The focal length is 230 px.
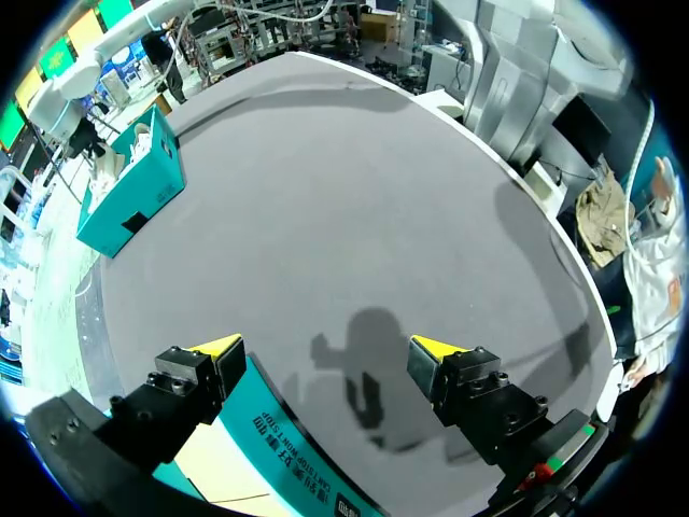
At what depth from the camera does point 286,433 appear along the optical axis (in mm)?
215

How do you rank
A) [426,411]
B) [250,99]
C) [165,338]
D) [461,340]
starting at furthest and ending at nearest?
[250,99]
[165,338]
[461,340]
[426,411]

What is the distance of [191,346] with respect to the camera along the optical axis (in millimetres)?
300

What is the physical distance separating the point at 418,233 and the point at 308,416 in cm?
31.7

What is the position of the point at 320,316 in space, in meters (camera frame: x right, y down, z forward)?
(-0.024, 0.080, 0.307)

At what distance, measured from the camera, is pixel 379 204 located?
1.199ft

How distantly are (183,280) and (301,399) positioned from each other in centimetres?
28.5

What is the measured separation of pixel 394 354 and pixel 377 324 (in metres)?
0.05

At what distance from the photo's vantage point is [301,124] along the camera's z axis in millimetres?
463

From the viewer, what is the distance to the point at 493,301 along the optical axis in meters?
0.29

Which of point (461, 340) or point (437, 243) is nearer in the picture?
point (461, 340)

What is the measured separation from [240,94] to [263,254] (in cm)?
63.5

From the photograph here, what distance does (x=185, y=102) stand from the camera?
64.2 cm

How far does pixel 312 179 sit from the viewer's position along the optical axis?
0.39m

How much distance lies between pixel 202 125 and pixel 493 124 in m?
0.93

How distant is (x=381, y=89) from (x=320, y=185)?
0.41 meters

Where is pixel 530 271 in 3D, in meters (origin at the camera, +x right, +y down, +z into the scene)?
(0.347, 0.025, 0.301)

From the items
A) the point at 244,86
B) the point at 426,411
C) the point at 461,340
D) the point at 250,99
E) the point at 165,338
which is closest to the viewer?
the point at 426,411

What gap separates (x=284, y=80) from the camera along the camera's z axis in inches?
22.87

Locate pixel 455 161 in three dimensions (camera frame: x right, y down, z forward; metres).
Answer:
(0.245, -0.201, 0.396)

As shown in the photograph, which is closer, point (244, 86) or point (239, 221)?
point (239, 221)

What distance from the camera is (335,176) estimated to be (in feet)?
1.29
